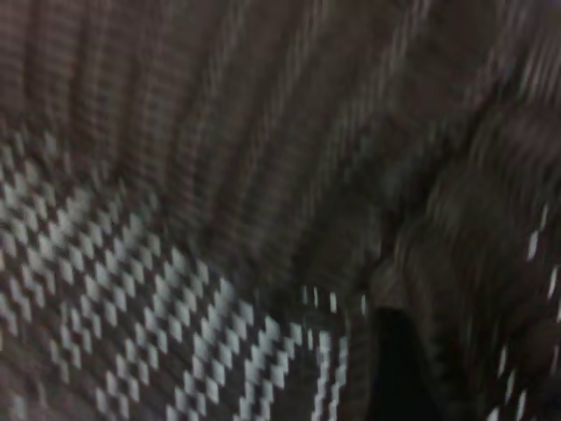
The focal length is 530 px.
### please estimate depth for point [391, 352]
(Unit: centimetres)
10.3

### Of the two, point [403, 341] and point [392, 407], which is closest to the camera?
point [392, 407]

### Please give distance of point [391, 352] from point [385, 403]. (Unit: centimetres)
1.8

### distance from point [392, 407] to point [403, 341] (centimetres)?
2.3

